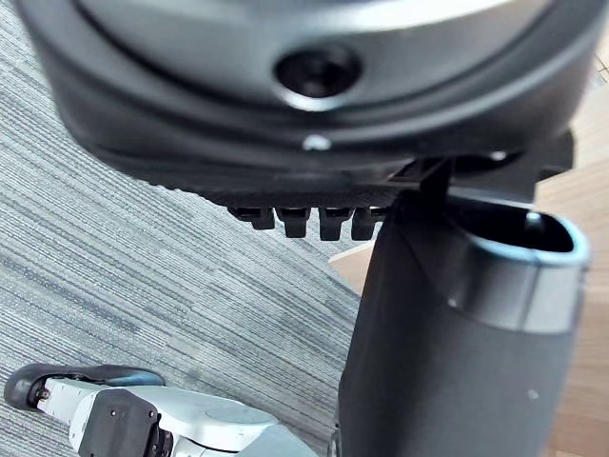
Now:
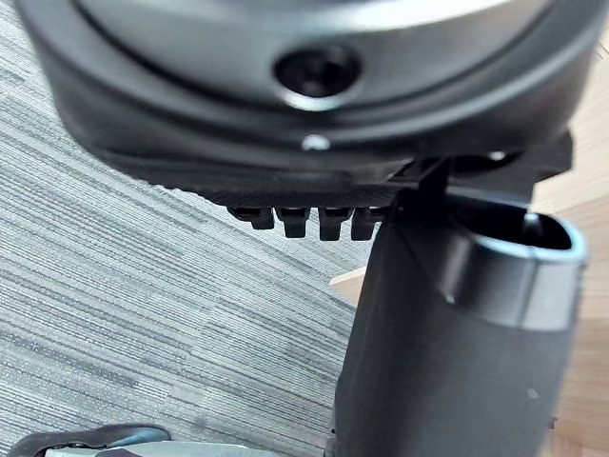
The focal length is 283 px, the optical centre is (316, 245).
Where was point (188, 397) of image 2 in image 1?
[185, 349]
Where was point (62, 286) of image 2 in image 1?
[77, 229]
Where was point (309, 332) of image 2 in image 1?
[305, 306]
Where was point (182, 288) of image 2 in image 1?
[189, 248]
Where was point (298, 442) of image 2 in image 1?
[284, 405]
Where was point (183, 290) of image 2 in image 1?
[190, 250]
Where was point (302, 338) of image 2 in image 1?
[297, 310]
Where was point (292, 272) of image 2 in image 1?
[294, 248]
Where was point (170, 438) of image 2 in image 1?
[165, 384]
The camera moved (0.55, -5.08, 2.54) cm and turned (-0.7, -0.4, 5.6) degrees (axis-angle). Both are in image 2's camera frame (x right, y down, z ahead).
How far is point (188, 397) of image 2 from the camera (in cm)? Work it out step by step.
Match in image 1: (185, 349)
Lens distortion: small
With the camera's turn undone = (185, 349) rotated by (0.7, 0.4, -5.6) degrees = (198, 357)
Shift in y = 357 − 397 = -40 px
Pixels from centre = 357 − 245 = 112 px
Depth = (focal length × move down − pixels from centre × move ahead) ÷ shift = (283 × (-5.08) − 112 × 2.54) ÷ (-40) = (-1437.64 − 284.48) ÷ (-40) = -1722.12 ÷ (-40) = 43.1 cm
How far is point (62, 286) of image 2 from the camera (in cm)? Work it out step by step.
Match in image 1: (77, 229)
Lens distortion: small
With the camera's turn undone = (77, 229) rotated by (0.7, 0.4, -5.6) degrees = (80, 249)
Shift in y = 249 − 286 = -37 px
Pixels from centre = 249 − 245 = 4 px
Depth = (focal length × move down − pixels from centre × move ahead) ÷ shift = (283 × (-5.08) − 4 × 2.54) ÷ (-37) = (-1437.64 − 10.16) ÷ (-37) = -1447.8 ÷ (-37) = 39.1 cm
